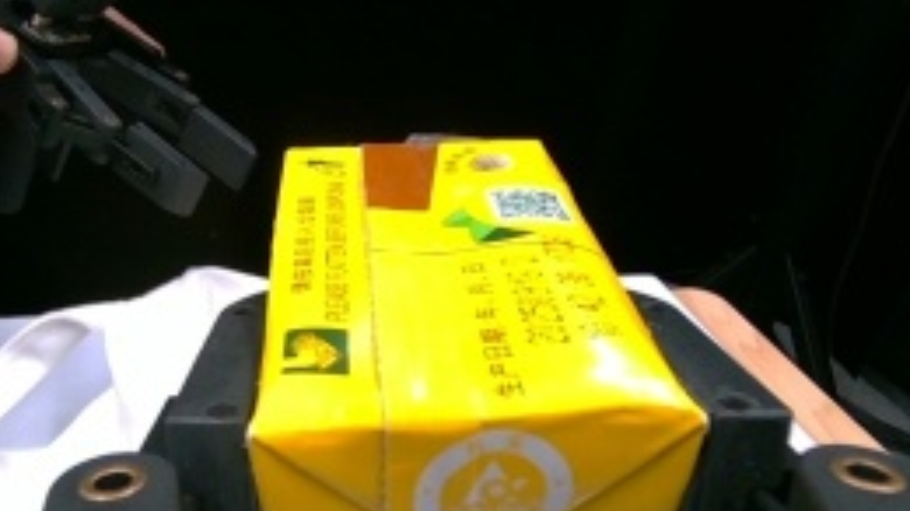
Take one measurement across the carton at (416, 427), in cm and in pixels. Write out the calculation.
True span ≈ 4.1 cm
Endpoints: (253, 427), (705, 427)
Span in pixels = 705 − 253 = 452 px
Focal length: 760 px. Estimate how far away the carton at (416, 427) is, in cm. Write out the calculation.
Distance = focal length × true span / span in pixels = 760 × 4.1 / 452 = 6.9 cm
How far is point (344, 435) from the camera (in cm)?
6.4
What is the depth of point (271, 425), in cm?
6.4
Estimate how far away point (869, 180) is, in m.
1.312
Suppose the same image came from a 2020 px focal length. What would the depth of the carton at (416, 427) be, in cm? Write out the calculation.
Distance = focal length × true span / span in pixels = 2020 × 4.1 / 452 = 18.3 cm
